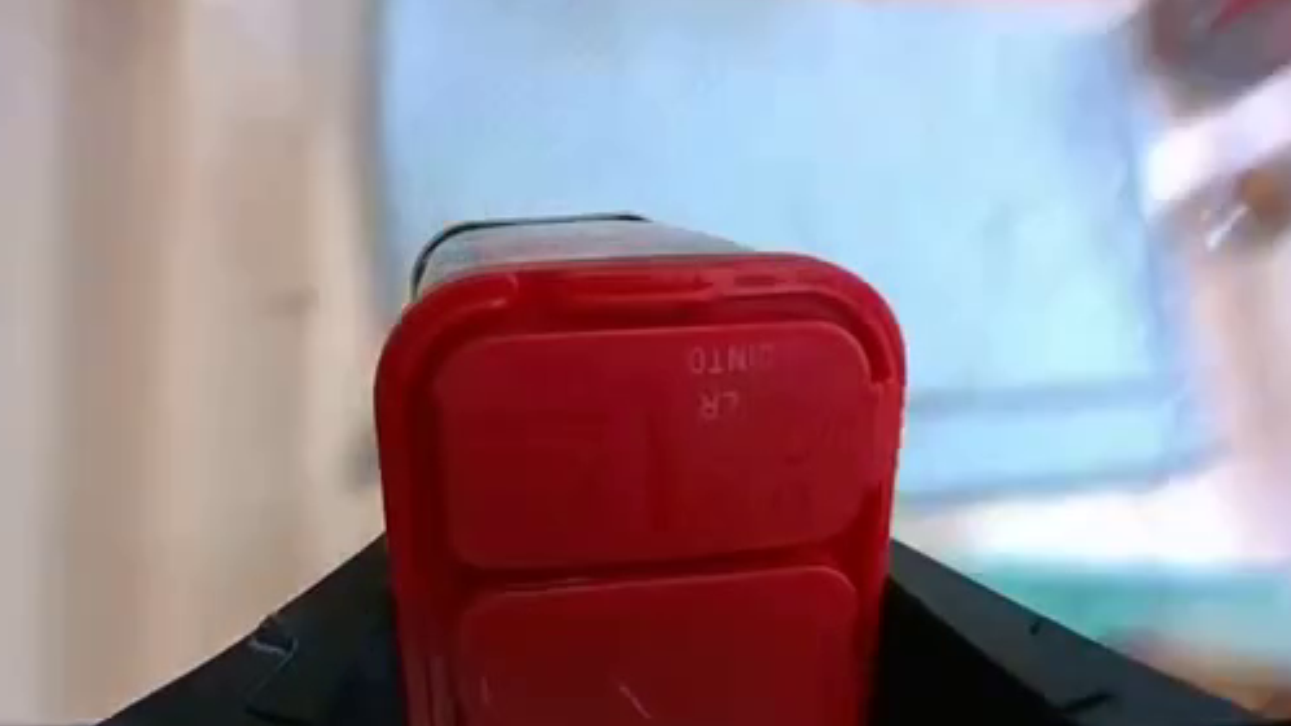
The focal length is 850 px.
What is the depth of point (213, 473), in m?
0.253
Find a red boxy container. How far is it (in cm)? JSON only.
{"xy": [646, 377], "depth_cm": 7.1}
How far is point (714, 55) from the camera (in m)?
0.330
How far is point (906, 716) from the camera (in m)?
0.082
